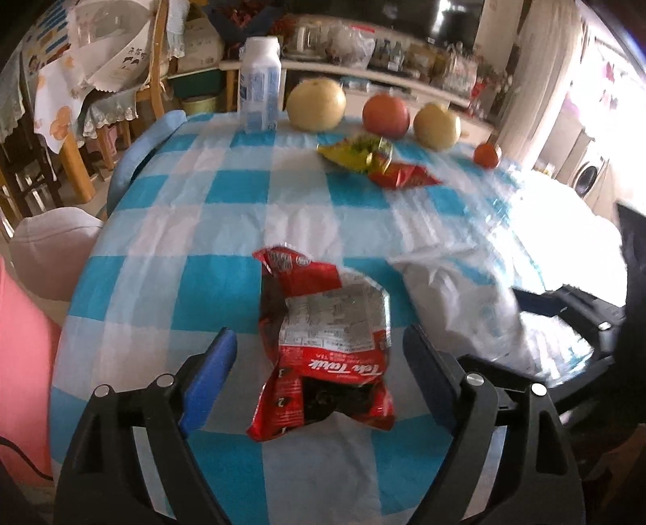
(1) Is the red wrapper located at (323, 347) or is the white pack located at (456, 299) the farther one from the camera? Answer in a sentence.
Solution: Measured from the camera, the farther of the red wrapper located at (323, 347) and the white pack located at (456, 299) is the white pack.
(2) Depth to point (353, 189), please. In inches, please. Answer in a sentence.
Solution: Point (353, 189) appears at a camera distance of 9.0 inches.
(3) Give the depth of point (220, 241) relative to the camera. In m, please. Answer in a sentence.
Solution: From the viewpoint of this photo, point (220, 241) is 0.169 metres away.
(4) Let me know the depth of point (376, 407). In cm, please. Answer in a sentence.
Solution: The distance between the lens and point (376, 407) is 9.3 centimetres.
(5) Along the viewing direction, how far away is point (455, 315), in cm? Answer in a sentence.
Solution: The distance from the camera to point (455, 315) is 13.3 centimetres.
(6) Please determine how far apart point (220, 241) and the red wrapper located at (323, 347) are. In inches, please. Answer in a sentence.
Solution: The direct distance between point (220, 241) and the red wrapper located at (323, 347) works out to 4.3 inches.
